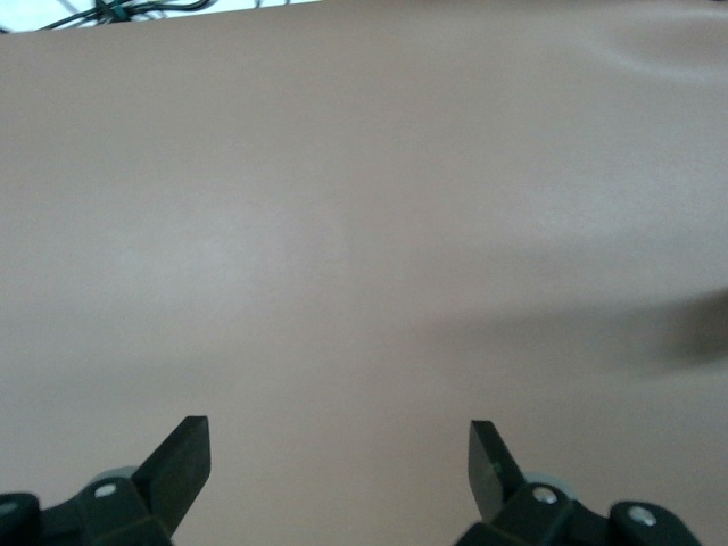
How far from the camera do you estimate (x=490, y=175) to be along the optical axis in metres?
0.490

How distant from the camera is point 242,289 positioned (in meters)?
0.504

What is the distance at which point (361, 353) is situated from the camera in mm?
504

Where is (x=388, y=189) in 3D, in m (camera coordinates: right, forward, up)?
(0.023, 0.494, 0.099)

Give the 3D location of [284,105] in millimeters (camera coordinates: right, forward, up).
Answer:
(-93, 493, 194)

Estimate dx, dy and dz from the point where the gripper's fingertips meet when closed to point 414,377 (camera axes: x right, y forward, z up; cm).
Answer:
(6.4, 33.9, -5.1)

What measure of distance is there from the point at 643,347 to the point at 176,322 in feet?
1.751

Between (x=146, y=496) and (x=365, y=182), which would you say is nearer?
(x=146, y=496)

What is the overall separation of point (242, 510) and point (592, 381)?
0.433 metres

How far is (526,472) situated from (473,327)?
0.181 m

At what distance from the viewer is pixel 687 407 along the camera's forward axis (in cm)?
49.7

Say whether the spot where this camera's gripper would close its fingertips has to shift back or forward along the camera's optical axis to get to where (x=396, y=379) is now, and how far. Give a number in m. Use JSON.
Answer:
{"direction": "forward", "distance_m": 0.340}

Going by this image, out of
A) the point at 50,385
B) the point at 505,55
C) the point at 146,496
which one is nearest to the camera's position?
the point at 146,496

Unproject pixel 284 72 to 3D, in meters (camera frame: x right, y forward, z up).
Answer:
(-0.092, 0.491, 0.230)

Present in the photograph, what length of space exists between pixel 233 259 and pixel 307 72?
22.6 cm

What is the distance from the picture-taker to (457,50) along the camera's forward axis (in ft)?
1.589

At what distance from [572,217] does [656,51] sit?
20.0 centimetres

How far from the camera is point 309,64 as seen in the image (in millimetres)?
489

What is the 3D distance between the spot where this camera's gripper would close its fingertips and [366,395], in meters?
0.350

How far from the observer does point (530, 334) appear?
0.498 meters

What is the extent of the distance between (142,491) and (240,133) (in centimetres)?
44.9

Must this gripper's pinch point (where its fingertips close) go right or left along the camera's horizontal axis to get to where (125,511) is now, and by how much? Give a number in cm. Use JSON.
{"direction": "left", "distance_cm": 4.2}

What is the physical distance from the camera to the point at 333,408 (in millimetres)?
508

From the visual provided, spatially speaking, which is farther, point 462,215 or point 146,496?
point 462,215

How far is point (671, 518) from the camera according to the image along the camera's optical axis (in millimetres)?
96

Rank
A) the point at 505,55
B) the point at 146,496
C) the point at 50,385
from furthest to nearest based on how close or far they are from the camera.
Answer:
1. the point at 50,385
2. the point at 505,55
3. the point at 146,496

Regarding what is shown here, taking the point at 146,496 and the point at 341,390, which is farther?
the point at 341,390
